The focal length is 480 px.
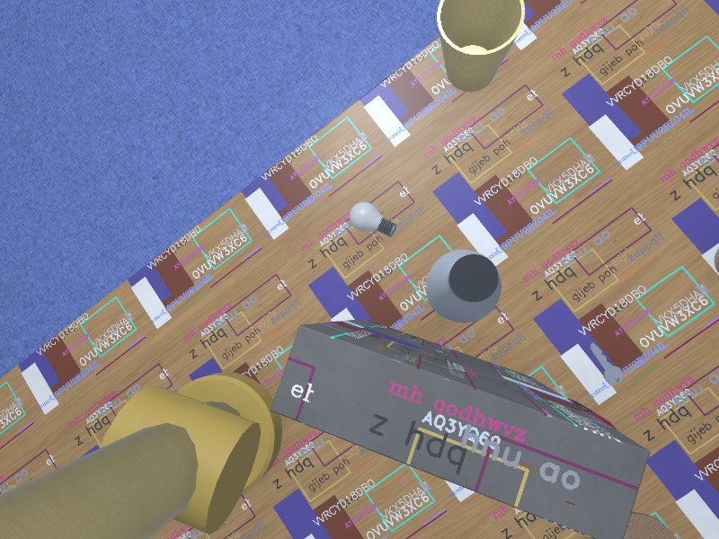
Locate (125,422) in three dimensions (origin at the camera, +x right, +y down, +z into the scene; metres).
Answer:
(-0.204, 0.134, 0.421)

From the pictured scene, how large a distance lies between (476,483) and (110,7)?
163.3 cm

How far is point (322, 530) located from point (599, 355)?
1.152 feet

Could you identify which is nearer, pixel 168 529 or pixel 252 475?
pixel 252 475

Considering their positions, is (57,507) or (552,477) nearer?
(552,477)

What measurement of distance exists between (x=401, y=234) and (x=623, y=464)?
345 mm

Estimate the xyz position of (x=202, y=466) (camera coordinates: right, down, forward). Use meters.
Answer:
(-0.131, 0.165, 0.403)

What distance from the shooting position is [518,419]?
24.8cm

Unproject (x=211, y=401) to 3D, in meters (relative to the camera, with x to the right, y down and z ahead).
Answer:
(-0.160, 0.142, 0.522)

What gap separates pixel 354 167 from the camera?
1.833ft

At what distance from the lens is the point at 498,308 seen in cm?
52.2

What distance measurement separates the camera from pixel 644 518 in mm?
480

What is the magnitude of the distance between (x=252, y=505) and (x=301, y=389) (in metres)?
0.352

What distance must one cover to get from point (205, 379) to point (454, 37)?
459 mm

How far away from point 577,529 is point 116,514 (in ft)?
0.884

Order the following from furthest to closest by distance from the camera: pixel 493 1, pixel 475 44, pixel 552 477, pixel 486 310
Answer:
1. pixel 475 44
2. pixel 493 1
3. pixel 486 310
4. pixel 552 477

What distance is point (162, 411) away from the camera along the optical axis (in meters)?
0.432

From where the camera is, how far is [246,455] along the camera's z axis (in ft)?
1.509

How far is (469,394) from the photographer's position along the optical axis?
252 millimetres

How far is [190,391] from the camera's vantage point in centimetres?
52.7

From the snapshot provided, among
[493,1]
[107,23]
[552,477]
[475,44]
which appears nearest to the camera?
[552,477]

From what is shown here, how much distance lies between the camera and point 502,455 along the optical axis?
0.247 metres
